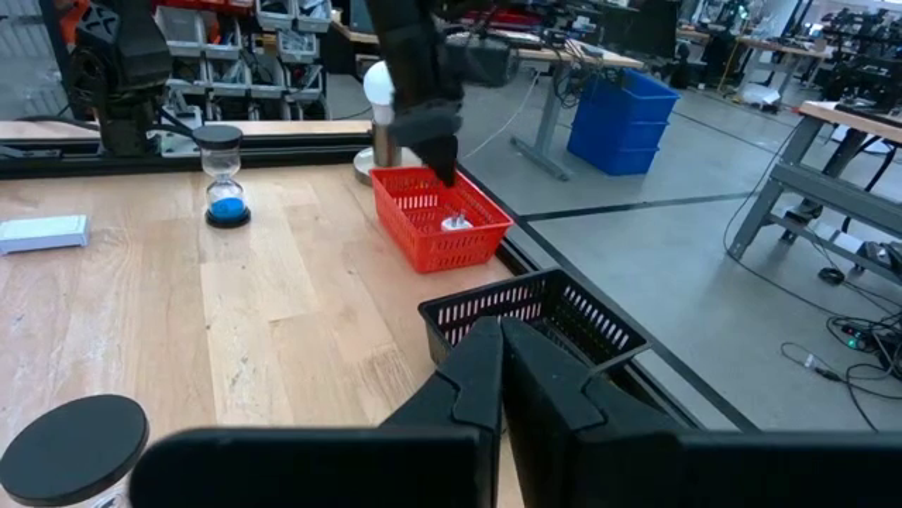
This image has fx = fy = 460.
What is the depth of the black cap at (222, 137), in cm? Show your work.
Actual size ≈ 4.4 cm
Opposite edges: (193, 137), (241, 137)
Apparent size = 241 - 193 = 48 px
Depth = focal length · actual size / apparent size = 460 · 4.4 / 48 = 42.2 cm
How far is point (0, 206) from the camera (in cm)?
45.6
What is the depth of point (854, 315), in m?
2.086
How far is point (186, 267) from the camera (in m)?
0.427
